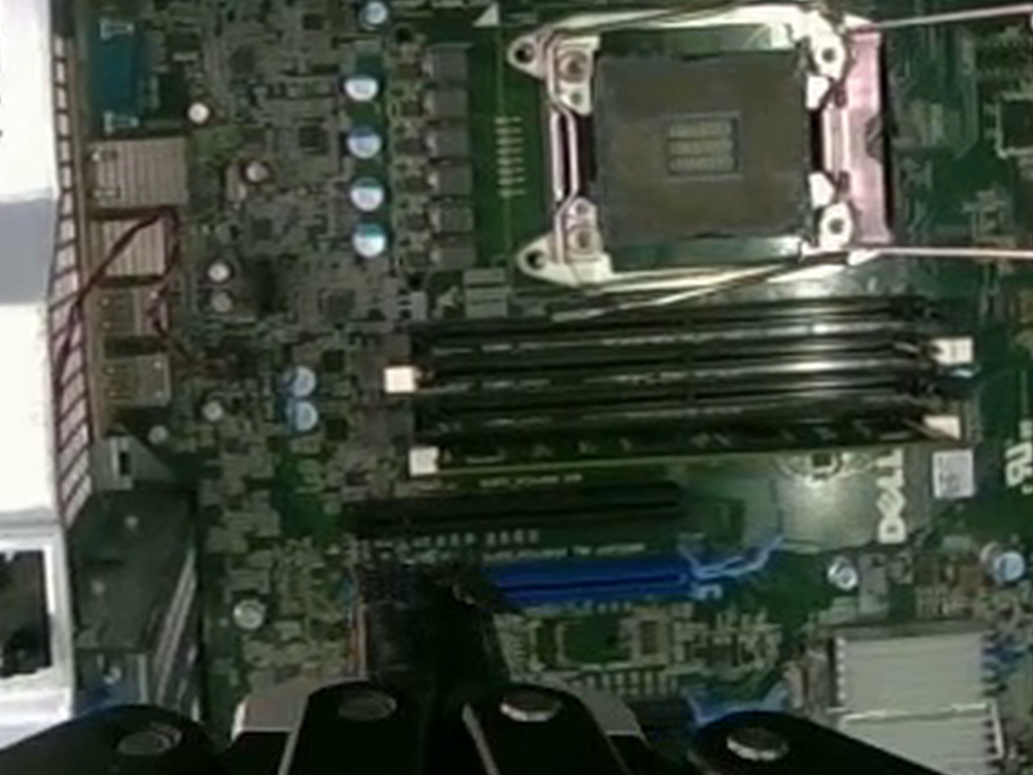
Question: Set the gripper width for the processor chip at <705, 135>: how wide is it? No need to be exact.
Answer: 0.06 m

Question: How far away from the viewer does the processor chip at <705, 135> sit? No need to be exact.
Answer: 0.36 m

